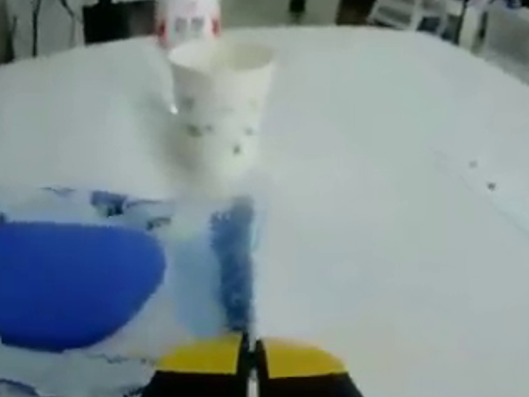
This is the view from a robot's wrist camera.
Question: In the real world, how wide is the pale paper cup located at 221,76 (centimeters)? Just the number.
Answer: 5.9

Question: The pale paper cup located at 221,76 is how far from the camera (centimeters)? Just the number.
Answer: 20.4

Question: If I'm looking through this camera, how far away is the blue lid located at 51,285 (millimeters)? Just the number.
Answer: 145

